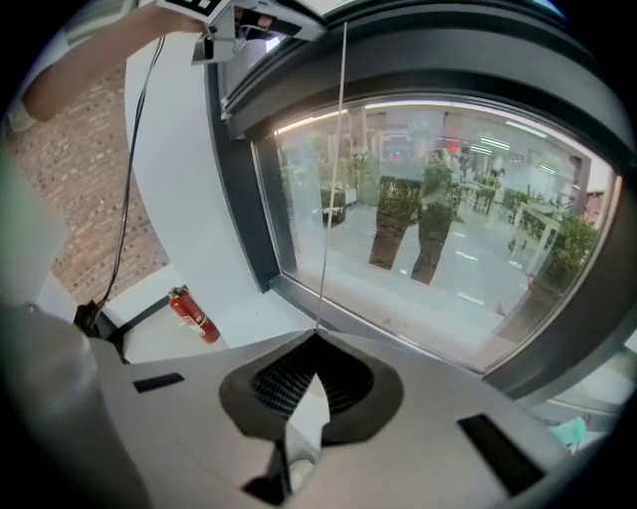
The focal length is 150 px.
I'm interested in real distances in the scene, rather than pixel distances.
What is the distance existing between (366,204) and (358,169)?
84mm

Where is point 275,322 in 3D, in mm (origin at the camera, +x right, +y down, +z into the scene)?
(-171, 269, 572)

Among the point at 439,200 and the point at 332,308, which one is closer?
the point at 439,200

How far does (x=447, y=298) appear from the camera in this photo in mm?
299

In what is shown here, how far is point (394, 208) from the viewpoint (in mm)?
304

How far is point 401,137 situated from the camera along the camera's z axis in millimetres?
220

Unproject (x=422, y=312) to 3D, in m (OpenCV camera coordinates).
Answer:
(0.296, 0.159, 0.360)

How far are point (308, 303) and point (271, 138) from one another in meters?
0.58

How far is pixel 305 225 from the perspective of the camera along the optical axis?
51.7cm

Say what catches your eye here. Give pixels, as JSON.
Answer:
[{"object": "thin pull cord", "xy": [333, 180]}]

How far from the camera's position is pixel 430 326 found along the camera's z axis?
1.170 feet

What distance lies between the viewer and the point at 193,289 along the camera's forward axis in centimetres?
45.1

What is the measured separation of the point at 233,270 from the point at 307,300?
314 millimetres

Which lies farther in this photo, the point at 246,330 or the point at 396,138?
the point at 246,330

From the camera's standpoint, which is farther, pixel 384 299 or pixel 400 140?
pixel 384 299

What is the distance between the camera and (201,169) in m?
0.36

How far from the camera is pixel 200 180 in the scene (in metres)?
0.37
